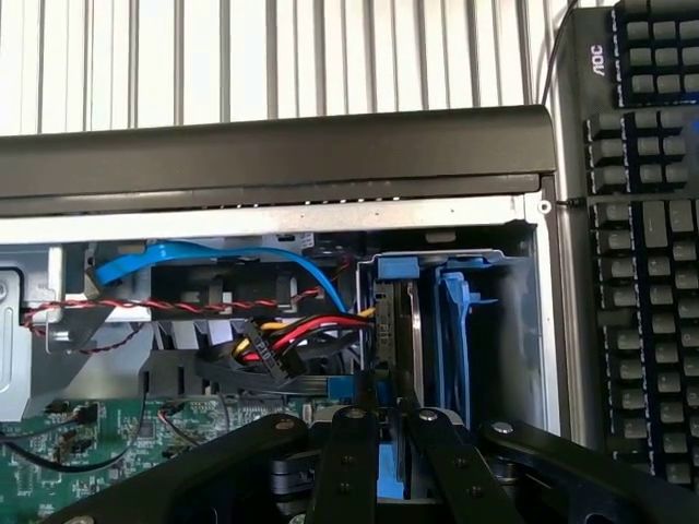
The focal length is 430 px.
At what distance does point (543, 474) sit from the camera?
92 millimetres

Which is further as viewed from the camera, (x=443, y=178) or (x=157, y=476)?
(x=443, y=178)

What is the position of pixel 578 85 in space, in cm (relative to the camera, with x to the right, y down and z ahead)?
(17.0, -13.4, 31.5)

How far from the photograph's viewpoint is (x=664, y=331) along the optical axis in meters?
0.282

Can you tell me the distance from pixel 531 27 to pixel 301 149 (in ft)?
0.933

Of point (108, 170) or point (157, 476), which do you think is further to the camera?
point (108, 170)

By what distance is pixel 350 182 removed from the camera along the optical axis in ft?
0.540

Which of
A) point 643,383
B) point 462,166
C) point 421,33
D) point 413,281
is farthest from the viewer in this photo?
point 421,33

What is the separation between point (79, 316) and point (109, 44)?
11.58 inches

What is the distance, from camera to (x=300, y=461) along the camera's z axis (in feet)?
0.319

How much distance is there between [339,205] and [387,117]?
40 mm

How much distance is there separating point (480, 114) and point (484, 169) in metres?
0.023

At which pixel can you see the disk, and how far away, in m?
[395, 326], 0.179 m

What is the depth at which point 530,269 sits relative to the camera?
173mm

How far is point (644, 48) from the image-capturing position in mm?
294

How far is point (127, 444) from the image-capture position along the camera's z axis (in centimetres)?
31.8

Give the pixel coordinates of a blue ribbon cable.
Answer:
[218, 255]

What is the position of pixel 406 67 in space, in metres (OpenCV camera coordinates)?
(0.047, -0.163, 0.349)

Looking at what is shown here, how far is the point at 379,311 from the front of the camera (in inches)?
6.87

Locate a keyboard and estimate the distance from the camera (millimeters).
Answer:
(643, 240), 290 millimeters
